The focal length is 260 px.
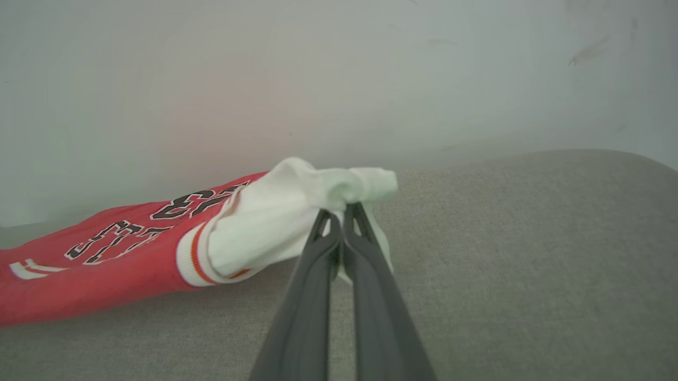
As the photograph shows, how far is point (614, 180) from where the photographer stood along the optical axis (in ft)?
0.734

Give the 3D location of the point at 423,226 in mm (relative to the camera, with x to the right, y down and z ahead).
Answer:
(71, 32, 215)

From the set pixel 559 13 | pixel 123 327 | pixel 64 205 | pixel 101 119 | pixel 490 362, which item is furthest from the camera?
pixel 64 205

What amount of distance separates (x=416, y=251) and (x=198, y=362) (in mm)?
168

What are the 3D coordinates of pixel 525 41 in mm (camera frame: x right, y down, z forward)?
(243, -191, 324)

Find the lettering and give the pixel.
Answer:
(165, 212)

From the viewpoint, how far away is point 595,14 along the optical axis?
0.980 ft

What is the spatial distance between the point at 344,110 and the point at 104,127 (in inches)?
15.81

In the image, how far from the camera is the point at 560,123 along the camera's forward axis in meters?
0.402

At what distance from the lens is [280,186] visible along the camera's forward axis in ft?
0.429

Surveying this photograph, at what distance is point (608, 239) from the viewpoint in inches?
7.07

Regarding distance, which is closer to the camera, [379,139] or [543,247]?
[543,247]

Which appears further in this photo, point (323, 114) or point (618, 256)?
point (323, 114)

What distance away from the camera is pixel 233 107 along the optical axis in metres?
0.391

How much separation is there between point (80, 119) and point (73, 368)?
409mm

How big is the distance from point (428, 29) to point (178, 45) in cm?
32.5

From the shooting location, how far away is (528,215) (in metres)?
0.206

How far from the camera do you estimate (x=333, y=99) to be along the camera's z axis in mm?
381
